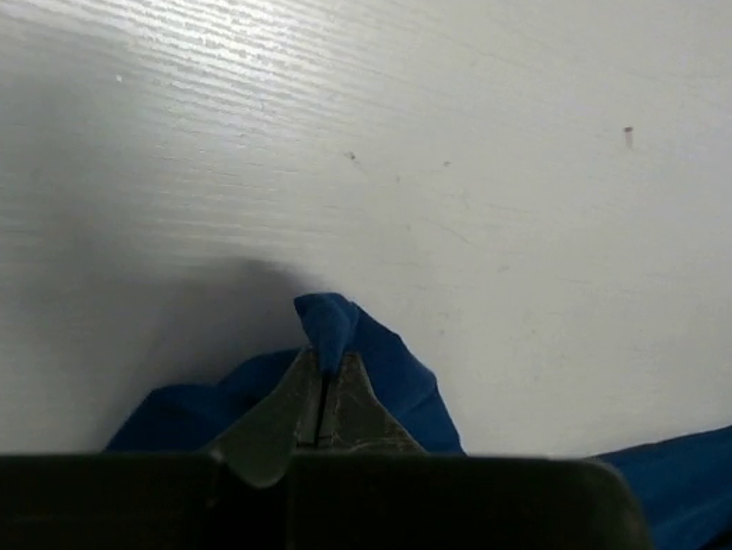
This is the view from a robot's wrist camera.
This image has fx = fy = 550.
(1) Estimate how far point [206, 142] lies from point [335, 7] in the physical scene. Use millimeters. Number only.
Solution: 54
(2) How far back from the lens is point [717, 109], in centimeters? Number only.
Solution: 24.9
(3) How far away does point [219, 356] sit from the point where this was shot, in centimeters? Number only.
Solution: 18.4
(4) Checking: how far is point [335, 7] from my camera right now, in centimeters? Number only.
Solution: 16.2
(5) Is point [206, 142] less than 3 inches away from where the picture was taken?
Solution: no
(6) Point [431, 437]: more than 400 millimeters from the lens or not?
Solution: no
